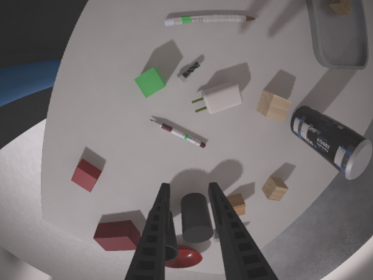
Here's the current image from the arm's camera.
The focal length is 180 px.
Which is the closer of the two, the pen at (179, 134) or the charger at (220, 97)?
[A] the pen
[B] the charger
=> [B]
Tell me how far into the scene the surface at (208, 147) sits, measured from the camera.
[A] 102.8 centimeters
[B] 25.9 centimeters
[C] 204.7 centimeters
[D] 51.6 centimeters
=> [B]
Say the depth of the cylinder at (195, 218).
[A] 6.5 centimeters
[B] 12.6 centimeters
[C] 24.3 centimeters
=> [C]
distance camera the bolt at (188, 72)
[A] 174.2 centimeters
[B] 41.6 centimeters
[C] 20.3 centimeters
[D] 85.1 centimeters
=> [C]
